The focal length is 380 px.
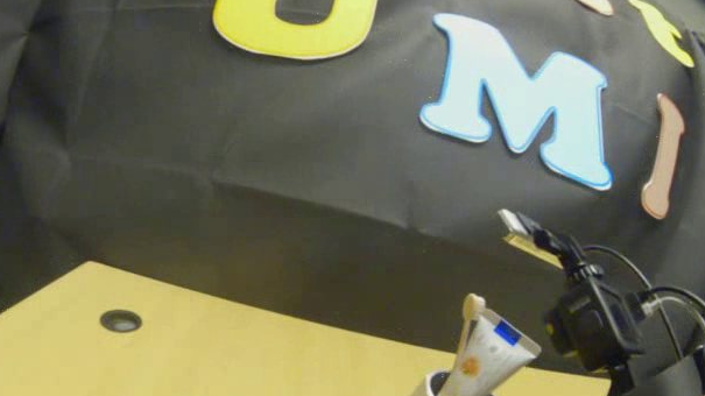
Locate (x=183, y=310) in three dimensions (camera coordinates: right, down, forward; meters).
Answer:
(-0.261, 0.196, 0.512)

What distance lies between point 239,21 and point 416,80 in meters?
0.347

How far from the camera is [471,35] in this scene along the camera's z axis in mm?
665

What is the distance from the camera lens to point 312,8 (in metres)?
0.651

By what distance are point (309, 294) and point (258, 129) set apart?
335 mm

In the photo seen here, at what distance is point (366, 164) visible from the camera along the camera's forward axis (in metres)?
0.638

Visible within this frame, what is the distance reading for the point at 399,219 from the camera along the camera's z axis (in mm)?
642

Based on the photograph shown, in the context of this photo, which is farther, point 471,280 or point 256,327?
point 471,280

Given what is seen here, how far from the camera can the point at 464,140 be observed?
663 mm

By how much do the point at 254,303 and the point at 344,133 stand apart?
37.2cm

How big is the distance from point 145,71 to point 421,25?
53.4cm

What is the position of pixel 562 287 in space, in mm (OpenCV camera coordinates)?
(449, 172, 671)

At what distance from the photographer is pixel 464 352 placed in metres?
0.267

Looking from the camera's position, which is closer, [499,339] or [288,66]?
[499,339]

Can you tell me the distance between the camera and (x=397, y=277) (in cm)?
64.2

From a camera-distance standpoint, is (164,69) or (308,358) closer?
(308,358)

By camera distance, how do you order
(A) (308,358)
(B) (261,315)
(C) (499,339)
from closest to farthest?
(C) (499,339)
(A) (308,358)
(B) (261,315)

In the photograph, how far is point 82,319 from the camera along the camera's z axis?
378 mm

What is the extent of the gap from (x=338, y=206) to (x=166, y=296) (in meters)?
0.340

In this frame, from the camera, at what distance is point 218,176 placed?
2.002 ft

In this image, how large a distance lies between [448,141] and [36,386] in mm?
723

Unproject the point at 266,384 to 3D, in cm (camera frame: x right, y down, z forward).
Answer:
(-9.4, 25.2, 38.4)

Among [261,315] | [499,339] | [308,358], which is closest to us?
[499,339]
